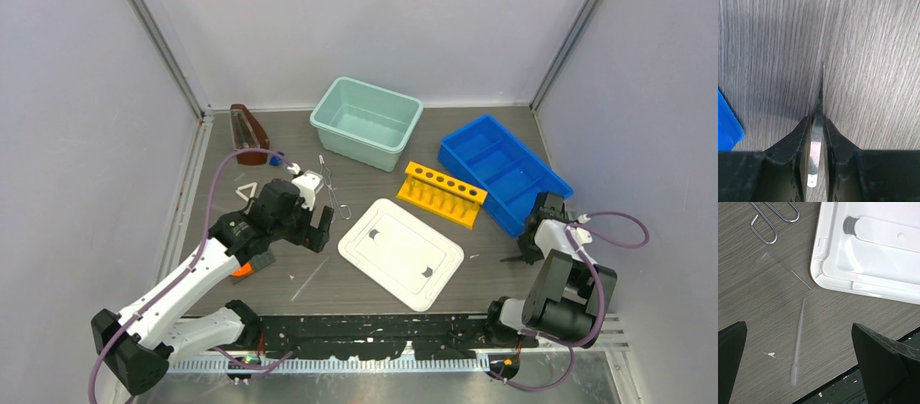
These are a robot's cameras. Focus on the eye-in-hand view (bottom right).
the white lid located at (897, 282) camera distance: 13.0 inches.
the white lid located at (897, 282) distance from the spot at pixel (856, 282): 2.9 inches.
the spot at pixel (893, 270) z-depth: 13.0 inches.
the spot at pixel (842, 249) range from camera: 12.1 inches.
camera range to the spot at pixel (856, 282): 12.4 inches.
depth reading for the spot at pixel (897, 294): 13.2 inches.
